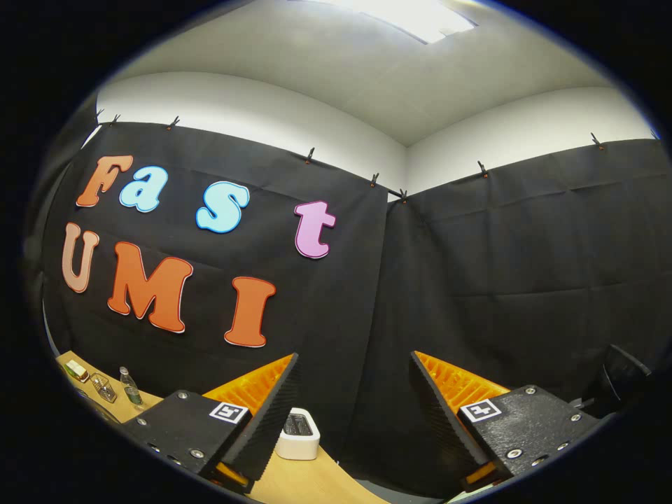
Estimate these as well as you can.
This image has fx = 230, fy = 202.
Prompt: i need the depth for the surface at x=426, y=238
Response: approximately 1.094 m

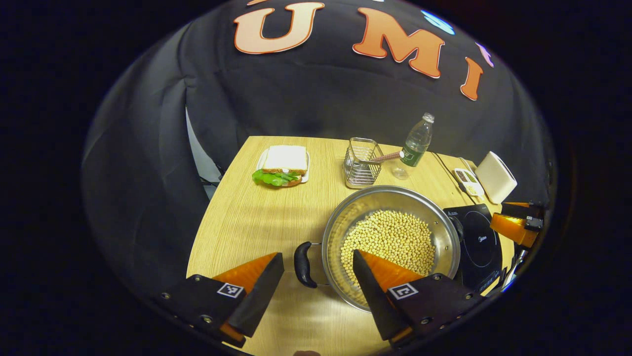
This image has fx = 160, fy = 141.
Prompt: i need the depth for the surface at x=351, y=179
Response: approximately 0.356 m

